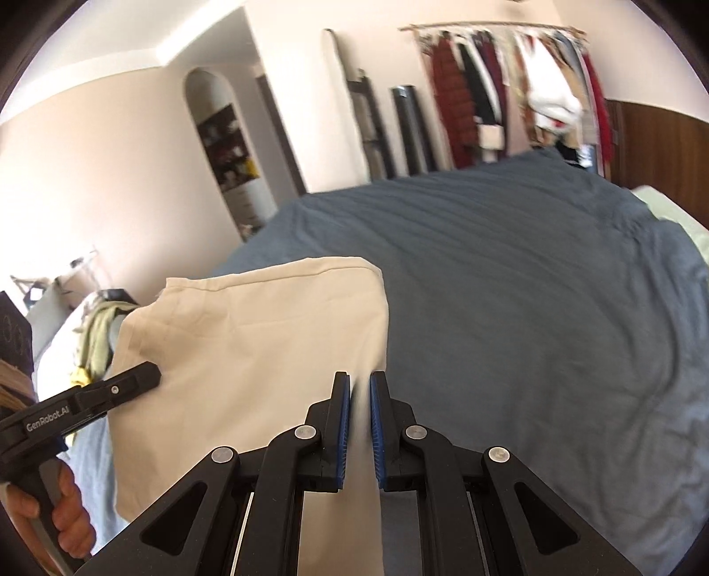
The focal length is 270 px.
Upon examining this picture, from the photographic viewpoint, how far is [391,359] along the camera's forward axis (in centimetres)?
39.3

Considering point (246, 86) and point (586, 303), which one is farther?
point (246, 86)

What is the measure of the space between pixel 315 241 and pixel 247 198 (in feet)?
9.96

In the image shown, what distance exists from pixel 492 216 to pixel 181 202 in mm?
2328

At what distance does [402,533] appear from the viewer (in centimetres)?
19.9

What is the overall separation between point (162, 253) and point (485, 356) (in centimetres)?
227.7

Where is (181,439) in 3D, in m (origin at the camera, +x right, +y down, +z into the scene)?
(-0.110, 0.084, 0.131)

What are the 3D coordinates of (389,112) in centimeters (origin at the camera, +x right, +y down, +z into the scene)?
(19.9, -117.8, 136.4)

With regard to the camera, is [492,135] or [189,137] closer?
[492,135]

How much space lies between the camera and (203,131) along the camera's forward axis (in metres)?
2.95

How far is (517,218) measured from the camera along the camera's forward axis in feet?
2.08

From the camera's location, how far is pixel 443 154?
54.98 inches

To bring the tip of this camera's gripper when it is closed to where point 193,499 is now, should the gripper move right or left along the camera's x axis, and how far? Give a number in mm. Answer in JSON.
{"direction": "left", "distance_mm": 43}

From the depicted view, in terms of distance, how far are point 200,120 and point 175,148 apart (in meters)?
1.65

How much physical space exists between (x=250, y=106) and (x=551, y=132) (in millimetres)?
3222

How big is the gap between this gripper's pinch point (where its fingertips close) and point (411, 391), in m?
0.23

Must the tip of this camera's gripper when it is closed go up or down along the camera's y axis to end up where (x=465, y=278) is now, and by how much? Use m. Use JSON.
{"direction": "up", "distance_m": 0.088}

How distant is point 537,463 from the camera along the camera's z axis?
0.21 meters

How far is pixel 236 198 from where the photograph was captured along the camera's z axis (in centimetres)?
335.1

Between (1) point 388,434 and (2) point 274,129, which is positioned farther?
(2) point 274,129

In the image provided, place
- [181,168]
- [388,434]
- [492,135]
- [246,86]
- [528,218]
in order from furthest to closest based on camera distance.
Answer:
[246,86] > [181,168] > [492,135] > [528,218] > [388,434]

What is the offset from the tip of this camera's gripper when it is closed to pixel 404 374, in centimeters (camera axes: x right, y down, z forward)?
(6.4, 5.8, 23.6)

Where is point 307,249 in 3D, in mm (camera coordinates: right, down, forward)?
(-146, -166, 800)

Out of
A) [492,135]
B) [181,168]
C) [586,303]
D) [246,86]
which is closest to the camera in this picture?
[586,303]

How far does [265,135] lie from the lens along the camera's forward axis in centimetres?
283.1

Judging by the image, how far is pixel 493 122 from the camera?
0.91m

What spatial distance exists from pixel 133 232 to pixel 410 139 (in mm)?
2026
